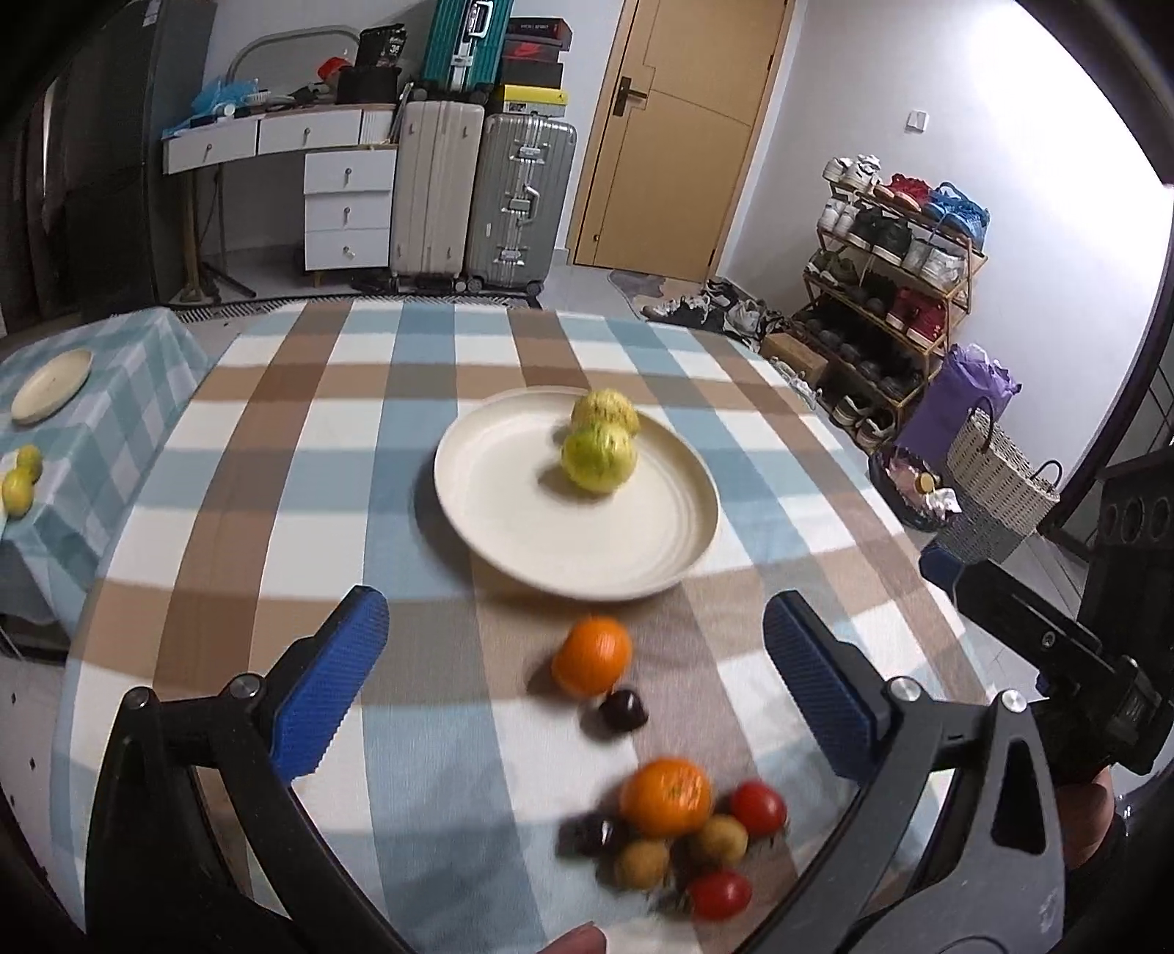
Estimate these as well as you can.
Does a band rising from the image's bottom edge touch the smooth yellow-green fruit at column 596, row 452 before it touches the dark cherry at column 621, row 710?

no

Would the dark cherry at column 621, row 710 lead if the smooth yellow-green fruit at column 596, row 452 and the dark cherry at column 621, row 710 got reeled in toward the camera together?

yes

